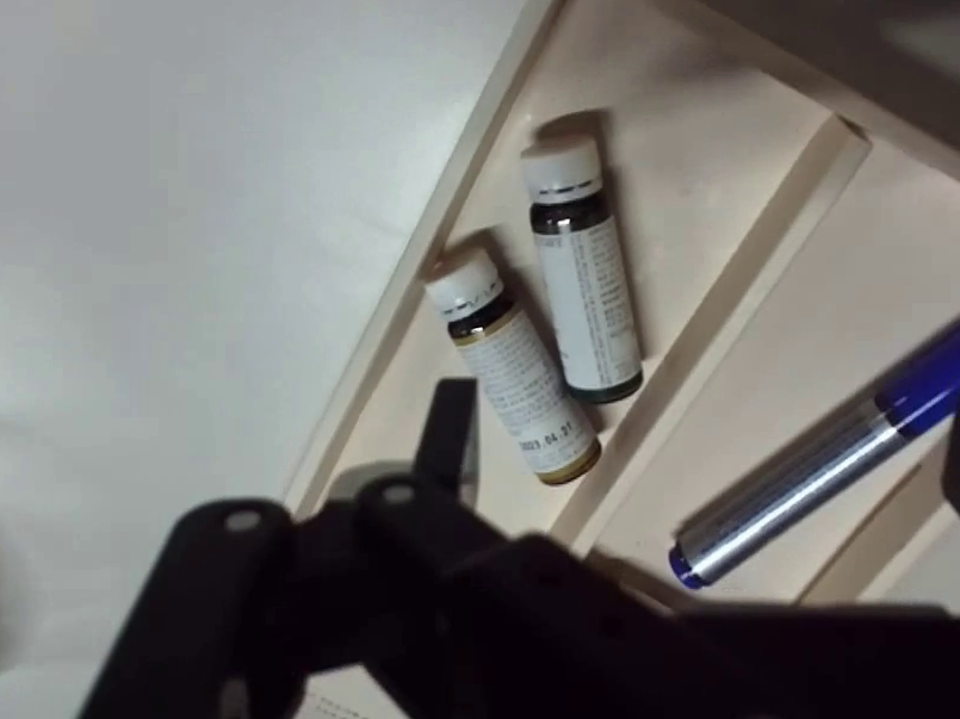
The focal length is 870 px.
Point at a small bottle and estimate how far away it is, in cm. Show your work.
Pixel: (505, 352)
Opposite edges: (448, 261), (579, 476)
Span in the image = sqrt((579 - 448)**2 + (476 - 261)**2) = 252 px
Actual span ~ 8.0 cm
Distance from the camera = focal length * actual span / span in the image = 870 * 8.0 / 252 = 27.6 cm
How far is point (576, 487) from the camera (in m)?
0.303
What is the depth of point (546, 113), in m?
0.252
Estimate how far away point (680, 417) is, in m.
0.276
